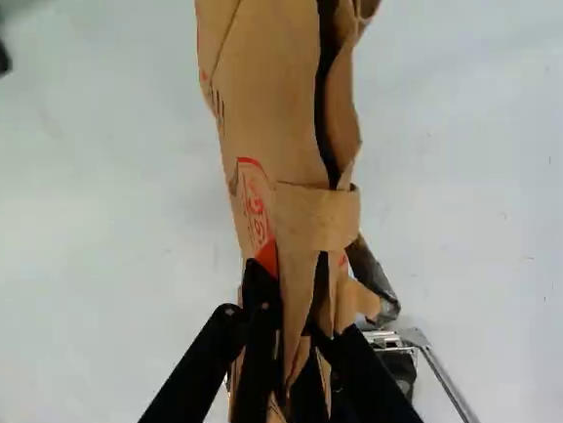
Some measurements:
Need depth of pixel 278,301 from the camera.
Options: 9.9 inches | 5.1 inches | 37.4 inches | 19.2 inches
5.1 inches
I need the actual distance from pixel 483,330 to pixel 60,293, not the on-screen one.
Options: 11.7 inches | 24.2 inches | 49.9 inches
49.9 inches
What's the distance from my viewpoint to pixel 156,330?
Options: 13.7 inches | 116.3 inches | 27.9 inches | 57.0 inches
27.9 inches
